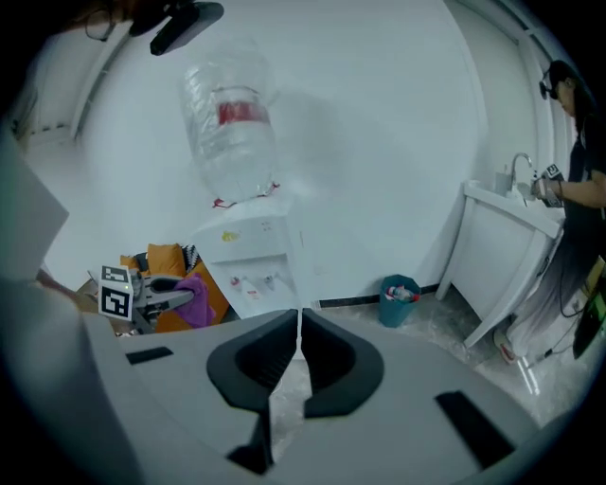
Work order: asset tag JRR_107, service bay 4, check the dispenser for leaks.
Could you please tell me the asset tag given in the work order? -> The asset tag in the work order is JRR_107.
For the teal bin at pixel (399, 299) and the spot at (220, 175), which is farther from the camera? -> teal bin at pixel (399, 299)
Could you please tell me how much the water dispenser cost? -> Sorry, the photo can't show its price.
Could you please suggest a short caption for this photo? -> Gripper view of a white-walled room
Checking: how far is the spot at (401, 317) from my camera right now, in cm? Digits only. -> 66.0
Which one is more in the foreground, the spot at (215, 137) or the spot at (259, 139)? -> spot at (215, 137)
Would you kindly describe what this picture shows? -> A fisheye view over a grey and black gripper shows a white room with a large clear bottle on a water dispenser, a bin on the floor, and a person standing at a sink on the right.
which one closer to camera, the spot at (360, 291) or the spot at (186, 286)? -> spot at (186, 286)
